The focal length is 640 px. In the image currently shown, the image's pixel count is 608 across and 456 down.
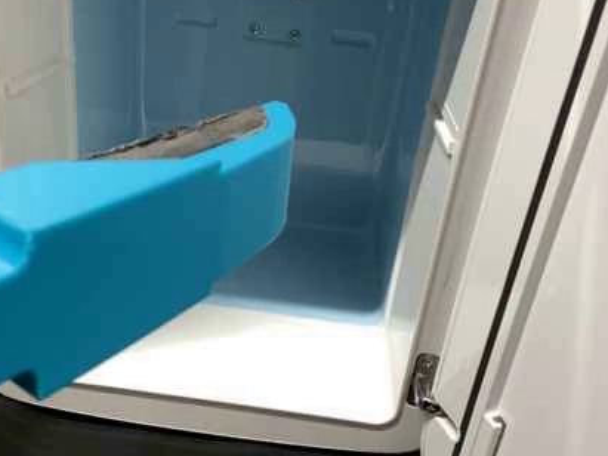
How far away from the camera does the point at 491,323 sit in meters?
0.282

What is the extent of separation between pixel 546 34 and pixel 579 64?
21 mm

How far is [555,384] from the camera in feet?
0.843

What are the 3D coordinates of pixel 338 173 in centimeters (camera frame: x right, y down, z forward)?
(2.7, -4.3, 51.0)

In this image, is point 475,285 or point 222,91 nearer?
point 475,285

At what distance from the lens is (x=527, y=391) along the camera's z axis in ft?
0.893

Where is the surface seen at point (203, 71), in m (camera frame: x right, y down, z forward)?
(-0.076, -0.118, 0.477)

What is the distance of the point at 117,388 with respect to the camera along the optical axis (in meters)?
0.354

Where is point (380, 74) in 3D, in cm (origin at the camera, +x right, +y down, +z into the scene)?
(5.7, -11.3, 47.2)

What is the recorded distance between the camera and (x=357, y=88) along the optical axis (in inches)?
18.83

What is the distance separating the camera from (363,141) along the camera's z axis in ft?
1.633

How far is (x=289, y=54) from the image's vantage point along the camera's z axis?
469mm

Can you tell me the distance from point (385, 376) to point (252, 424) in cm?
8.2

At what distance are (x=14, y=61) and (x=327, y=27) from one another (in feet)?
0.754

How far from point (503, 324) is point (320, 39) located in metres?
0.269

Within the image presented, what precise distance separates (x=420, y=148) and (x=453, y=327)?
0.337 ft

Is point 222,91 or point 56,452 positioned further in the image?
point 222,91

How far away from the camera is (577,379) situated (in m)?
0.246

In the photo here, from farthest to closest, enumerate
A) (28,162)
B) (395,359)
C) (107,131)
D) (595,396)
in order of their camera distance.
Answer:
(107,131), (395,359), (28,162), (595,396)

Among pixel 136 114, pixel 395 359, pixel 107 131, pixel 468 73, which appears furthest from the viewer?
pixel 136 114

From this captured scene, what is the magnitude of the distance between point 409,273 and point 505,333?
98mm

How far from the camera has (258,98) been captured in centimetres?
48.6

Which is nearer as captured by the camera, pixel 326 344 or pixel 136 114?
pixel 326 344
